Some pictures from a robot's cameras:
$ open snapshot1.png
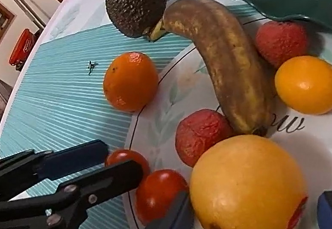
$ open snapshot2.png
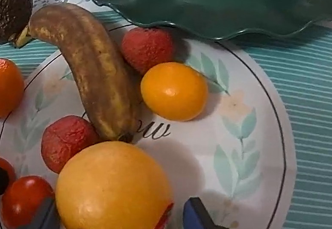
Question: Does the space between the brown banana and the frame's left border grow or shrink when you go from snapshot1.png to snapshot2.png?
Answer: shrink

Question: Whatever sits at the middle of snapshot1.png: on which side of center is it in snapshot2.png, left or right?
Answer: left

